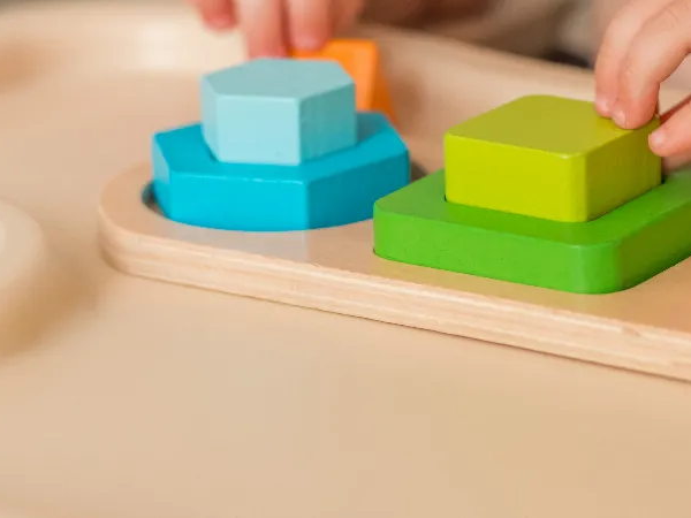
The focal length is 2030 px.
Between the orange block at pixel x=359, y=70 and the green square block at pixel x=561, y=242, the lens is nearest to the green square block.
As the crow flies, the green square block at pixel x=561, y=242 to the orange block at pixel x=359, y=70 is 5.9 inches.
